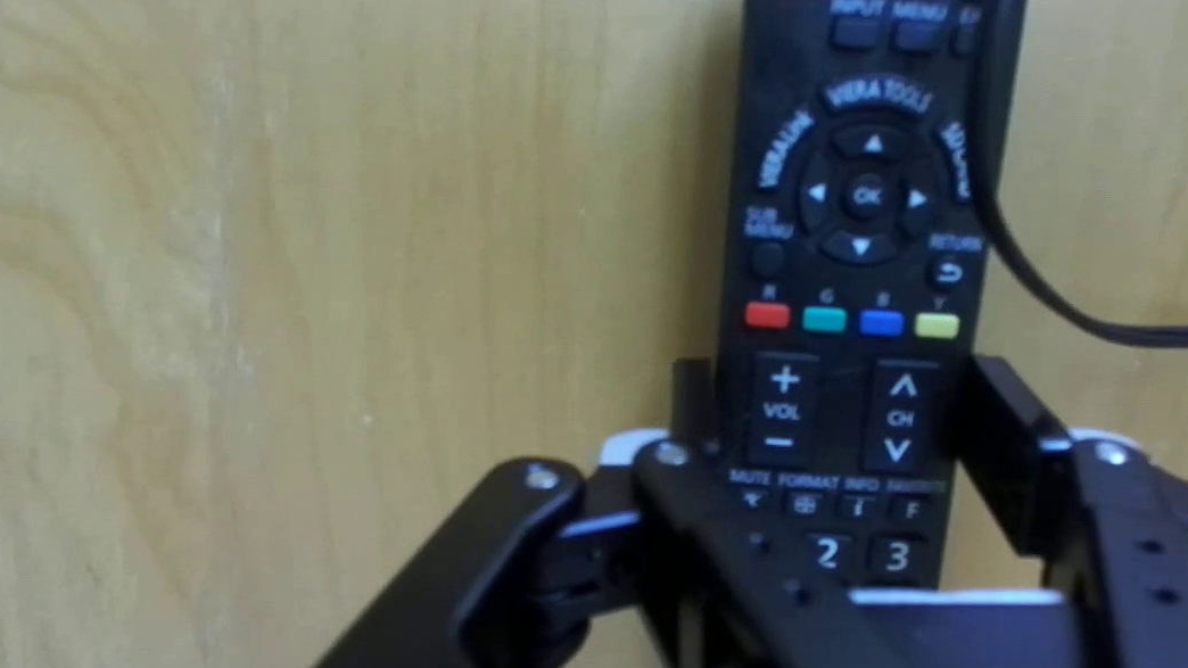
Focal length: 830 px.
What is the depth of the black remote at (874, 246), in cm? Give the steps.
True size ≈ 4.7 cm
Edge pixels: (728, 235), (985, 255)
Size in pixels = √((985 - 728)² + (255 - 235)²) = 258 px
Depth = focal length · true size / size in pixels = 830 · 4.7 / 258 = 15.1 cm
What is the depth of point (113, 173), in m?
0.174
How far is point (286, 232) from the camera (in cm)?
17.7
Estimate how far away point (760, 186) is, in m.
0.151
